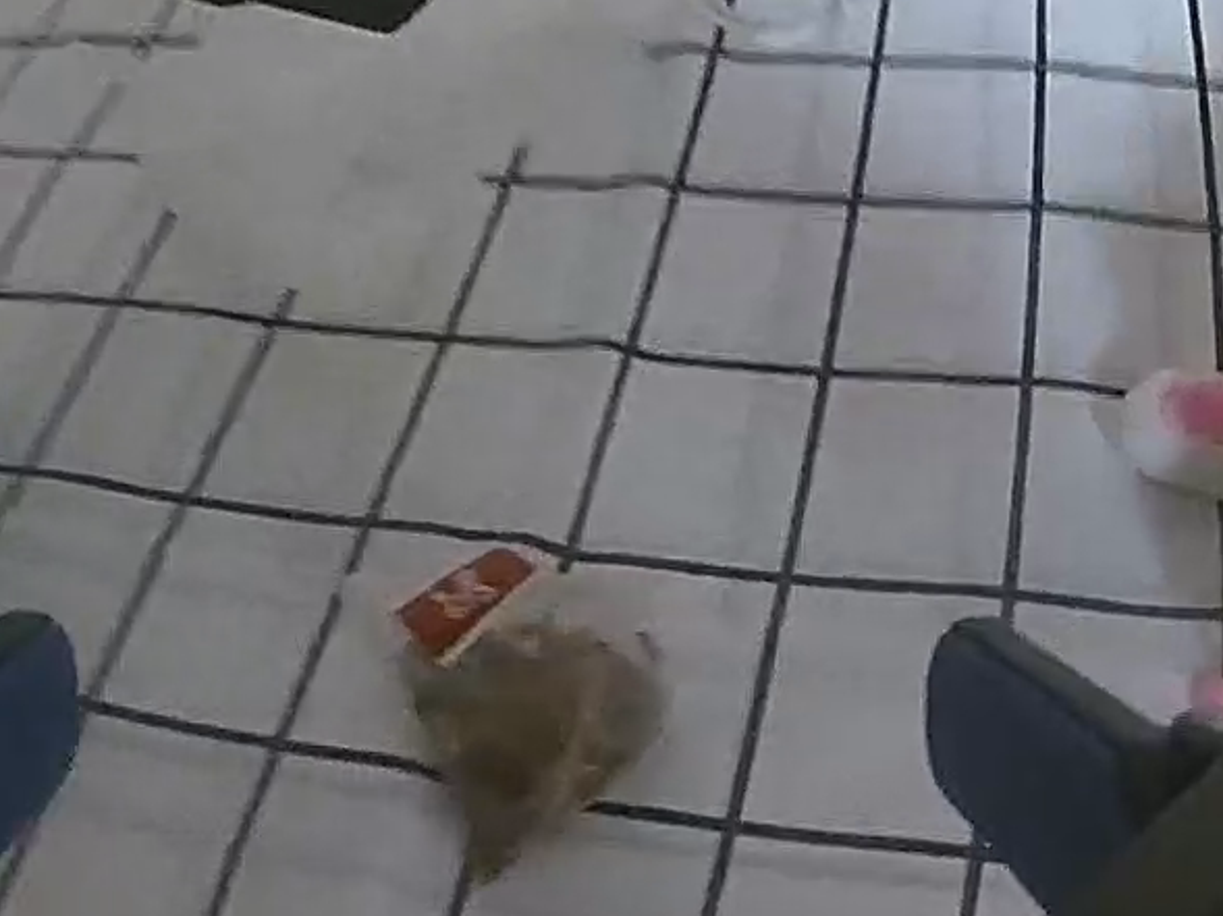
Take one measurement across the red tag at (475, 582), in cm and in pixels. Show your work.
True span ≈ 2.1 cm
Edges: (414, 641), (512, 548)
Span in pixels = √((512 − 414)² + (641 − 548)²) = 135 px
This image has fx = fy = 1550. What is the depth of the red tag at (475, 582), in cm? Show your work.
Depth = focal length × true span / span in pixels = 1550 × 2.1 / 135 = 24.1 cm
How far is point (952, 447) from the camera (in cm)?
27.1
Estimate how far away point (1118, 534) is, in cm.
25.1
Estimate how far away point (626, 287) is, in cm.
31.4
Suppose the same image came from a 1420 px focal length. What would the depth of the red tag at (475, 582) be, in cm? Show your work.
Depth = focal length × true span / span in pixels = 1420 × 2.1 / 135 = 22.1 cm
